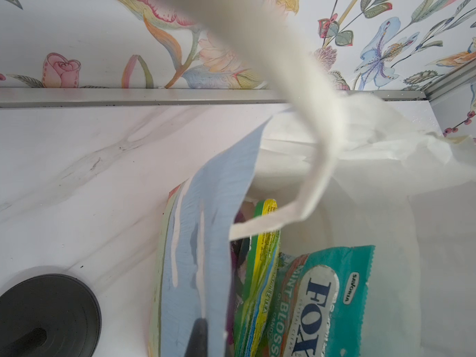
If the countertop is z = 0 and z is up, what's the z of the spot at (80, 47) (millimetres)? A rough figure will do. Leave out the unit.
44

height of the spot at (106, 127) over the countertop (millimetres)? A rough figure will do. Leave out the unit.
0

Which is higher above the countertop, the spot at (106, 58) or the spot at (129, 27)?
spot at (129, 27)

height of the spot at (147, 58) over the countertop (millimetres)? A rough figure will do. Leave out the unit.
34

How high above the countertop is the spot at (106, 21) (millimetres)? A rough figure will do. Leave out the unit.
81

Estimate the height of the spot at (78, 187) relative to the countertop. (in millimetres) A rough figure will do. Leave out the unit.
0

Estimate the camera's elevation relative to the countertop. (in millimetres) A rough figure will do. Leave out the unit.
326

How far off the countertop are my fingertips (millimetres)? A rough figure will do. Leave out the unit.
226

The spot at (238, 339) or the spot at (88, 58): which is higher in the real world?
spot at (238, 339)

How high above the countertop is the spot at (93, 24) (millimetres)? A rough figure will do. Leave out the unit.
77

